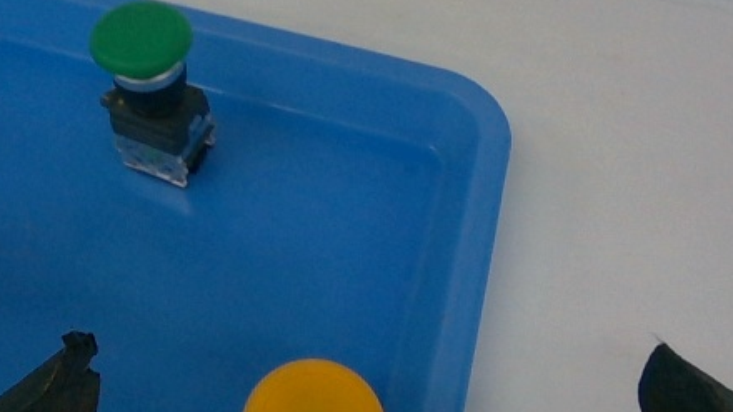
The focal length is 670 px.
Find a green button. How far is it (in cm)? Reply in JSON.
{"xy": [139, 39], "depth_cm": 24.7}
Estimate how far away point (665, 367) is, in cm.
9.6
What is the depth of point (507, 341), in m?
0.270
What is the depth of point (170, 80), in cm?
25.3
